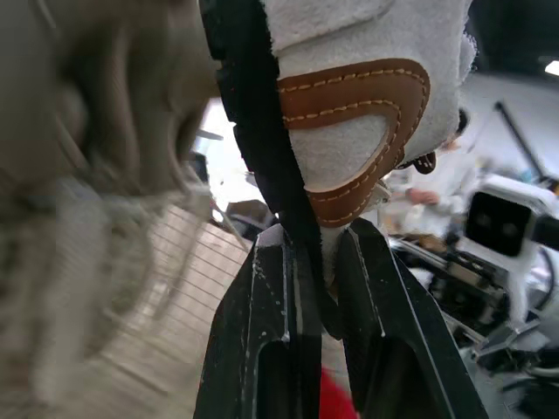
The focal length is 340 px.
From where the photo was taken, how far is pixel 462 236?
0.225 m

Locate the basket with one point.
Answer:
(188, 271)

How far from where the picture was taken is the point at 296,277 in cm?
6.9

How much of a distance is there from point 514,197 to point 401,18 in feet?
0.579

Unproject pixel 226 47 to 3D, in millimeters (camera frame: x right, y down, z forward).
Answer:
(-10, -29, 63)

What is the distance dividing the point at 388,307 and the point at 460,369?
0.015 metres

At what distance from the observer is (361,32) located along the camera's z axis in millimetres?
61

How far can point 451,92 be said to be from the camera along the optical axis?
7.2 cm

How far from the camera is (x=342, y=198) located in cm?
7.1

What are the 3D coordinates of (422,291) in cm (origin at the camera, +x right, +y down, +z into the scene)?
(2.7, 1.6, 6.6)

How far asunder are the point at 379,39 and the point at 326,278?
2.08 inches

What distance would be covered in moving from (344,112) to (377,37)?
14 millimetres

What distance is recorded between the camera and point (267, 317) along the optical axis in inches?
2.41

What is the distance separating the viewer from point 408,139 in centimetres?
7.3

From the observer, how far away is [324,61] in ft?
0.203
